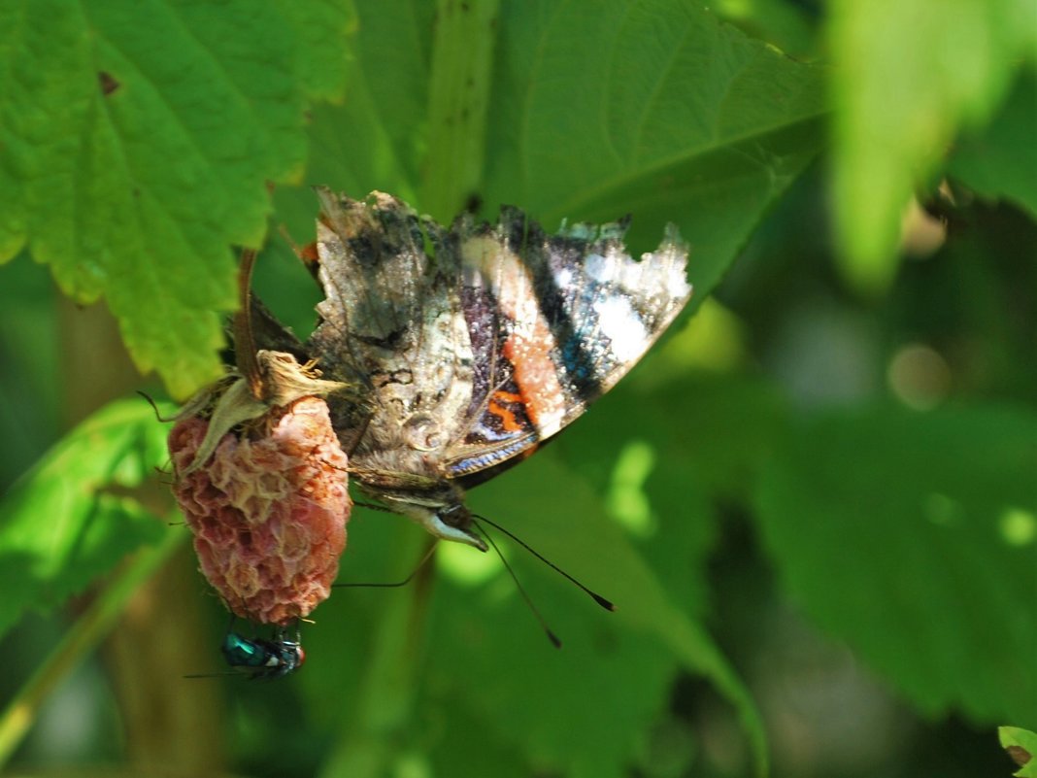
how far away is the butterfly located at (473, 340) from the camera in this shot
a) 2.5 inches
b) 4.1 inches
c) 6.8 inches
c
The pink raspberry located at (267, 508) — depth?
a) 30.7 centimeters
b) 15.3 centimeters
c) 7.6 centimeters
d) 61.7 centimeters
b
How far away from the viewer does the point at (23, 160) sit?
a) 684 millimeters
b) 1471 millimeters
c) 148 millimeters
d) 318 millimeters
c
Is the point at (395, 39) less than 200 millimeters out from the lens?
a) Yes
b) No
a
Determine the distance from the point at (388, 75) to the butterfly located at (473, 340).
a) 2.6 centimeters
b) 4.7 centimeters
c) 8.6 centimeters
a
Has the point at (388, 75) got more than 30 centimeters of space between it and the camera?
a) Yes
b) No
b
